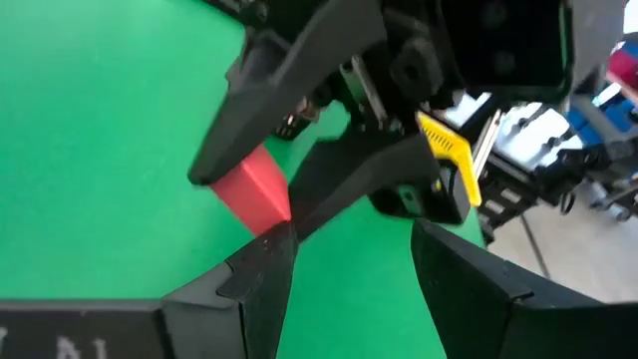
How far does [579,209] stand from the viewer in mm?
3246

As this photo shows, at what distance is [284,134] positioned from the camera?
39.2cm

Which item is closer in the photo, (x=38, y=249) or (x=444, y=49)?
(x=444, y=49)

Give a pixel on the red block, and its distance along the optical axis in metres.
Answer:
(254,189), 0.105 metres

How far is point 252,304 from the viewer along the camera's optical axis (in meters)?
0.064

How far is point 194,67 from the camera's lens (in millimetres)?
408

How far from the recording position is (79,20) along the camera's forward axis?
0.362 m

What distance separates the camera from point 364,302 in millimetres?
304

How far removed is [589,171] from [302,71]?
2.523 ft

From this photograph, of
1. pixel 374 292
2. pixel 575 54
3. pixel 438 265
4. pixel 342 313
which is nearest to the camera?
pixel 438 265

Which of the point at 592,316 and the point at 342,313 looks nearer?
the point at 592,316

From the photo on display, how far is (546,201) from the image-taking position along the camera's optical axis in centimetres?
71.0

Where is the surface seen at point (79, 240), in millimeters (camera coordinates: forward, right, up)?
(226, -171, -41)

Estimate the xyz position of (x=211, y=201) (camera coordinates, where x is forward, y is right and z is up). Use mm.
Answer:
(297, -101, -18)

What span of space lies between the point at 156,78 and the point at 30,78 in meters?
0.109

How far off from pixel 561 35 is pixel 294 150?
31.2 centimetres

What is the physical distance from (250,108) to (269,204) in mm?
32

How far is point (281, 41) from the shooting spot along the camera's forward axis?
122 millimetres
